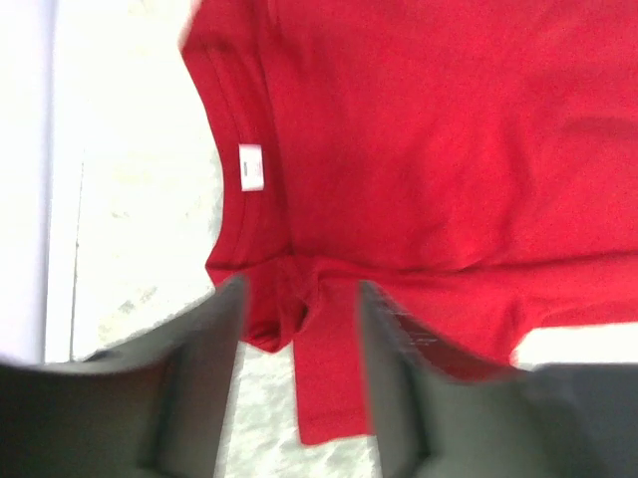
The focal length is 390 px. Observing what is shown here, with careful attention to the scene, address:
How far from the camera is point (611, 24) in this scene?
0.899ft

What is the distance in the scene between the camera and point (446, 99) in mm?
270

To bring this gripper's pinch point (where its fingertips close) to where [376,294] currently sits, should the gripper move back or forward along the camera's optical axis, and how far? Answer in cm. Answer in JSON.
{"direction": "back", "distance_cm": 2.5}

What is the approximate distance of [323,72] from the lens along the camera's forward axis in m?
0.25

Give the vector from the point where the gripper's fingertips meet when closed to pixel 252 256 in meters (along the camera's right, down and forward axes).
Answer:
(-0.040, -0.007, 0.129)

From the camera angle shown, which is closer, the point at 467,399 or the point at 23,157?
the point at 467,399

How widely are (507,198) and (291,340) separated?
195 mm

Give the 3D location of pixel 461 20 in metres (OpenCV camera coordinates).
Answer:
(0.096, -0.148, 0.259)

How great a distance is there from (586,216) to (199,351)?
337 millimetres

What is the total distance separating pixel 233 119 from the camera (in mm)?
255

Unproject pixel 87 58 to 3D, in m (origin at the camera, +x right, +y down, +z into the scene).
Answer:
(-0.144, -0.114, 0.240)

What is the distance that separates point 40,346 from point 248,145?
0.22m

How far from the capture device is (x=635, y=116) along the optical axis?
28.8cm

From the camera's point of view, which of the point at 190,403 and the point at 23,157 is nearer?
the point at 190,403

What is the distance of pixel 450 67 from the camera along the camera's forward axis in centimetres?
26.5

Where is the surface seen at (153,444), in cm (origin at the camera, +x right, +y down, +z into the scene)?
(-2.8, 3.5, 6.6)

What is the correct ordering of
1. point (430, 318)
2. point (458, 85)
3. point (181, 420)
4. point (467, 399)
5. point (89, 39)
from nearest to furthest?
point (467, 399) < point (181, 420) < point (89, 39) < point (458, 85) < point (430, 318)

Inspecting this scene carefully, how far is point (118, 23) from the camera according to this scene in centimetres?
23.7

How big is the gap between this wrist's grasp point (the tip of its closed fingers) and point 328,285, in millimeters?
114

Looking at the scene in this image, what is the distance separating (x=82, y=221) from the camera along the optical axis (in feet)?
0.86

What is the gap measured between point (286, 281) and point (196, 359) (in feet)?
0.64

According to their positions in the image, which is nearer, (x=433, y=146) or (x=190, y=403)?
(x=190, y=403)

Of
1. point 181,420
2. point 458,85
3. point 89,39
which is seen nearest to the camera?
point 181,420

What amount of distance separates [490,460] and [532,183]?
0.30 meters

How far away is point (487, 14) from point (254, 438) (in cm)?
36.5

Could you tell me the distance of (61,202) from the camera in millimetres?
257

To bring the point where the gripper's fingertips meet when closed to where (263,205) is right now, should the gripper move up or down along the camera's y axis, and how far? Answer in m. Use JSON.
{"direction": "up", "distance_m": 0.043}
